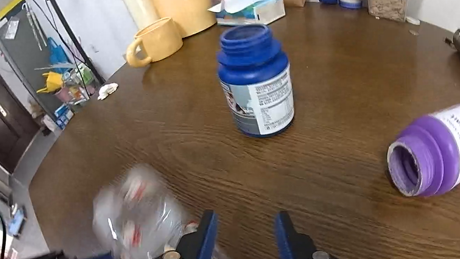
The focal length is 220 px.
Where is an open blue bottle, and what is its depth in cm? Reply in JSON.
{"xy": [256, 83], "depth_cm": 15.8}
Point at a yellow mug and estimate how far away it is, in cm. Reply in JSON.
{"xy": [155, 41], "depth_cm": 37.4}
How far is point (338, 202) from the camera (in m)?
0.155
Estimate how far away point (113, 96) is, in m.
0.376
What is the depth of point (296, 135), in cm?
20.3
